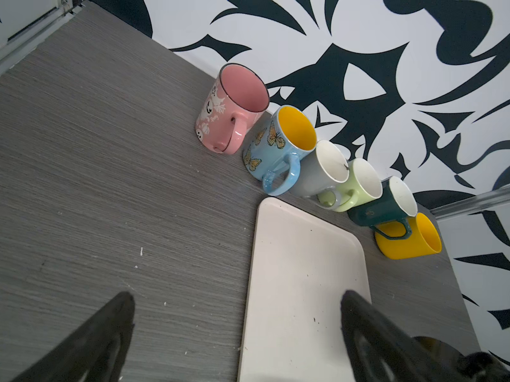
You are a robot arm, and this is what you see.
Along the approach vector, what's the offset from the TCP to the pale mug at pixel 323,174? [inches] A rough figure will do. 10 inches or so.
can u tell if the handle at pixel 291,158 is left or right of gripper Easy: right.
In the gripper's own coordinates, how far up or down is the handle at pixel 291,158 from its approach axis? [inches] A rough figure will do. Move the gripper 1 inch down.
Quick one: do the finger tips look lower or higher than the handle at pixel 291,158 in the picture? In the picture, the finger tips appear lower than the handle at pixel 291,158.
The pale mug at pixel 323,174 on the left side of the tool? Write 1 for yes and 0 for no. 0
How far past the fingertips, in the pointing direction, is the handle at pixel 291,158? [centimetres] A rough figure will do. I'd say 25 centimetres.
